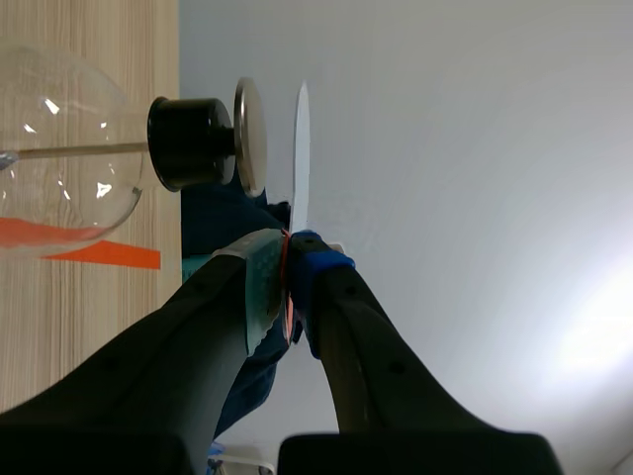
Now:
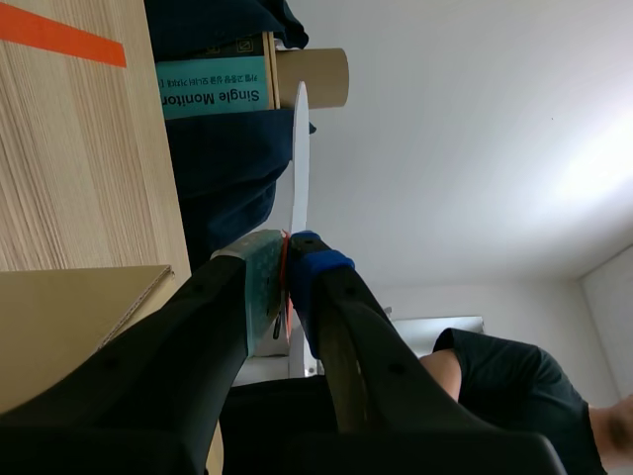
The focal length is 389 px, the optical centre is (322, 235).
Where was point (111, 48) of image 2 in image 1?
[151, 256]
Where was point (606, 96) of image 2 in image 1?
[581, 276]
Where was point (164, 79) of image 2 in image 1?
[186, 272]
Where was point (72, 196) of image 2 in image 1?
hidden
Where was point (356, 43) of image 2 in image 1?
[351, 234]
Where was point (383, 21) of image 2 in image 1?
[373, 217]
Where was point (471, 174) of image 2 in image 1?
[469, 349]
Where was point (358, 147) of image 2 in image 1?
hidden
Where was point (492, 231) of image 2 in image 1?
[501, 409]
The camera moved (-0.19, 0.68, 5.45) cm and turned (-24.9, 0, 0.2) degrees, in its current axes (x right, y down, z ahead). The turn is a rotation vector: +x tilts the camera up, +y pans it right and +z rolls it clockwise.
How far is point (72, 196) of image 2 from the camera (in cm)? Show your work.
Same point in image 1: hidden, so can't triangulate
Depth by eye ≈ 26.4 cm
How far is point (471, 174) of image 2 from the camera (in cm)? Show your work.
Same point in image 1: (469, 349)
Lens distortion: small
With the camera's turn undone = (469, 349) rotated by (24.9, 0, -0.2) degrees = (465, 176)
Disparity in x = 465 - 471 = -6 px, too small to triangulate
Depth by eye ≈ 146.9 cm
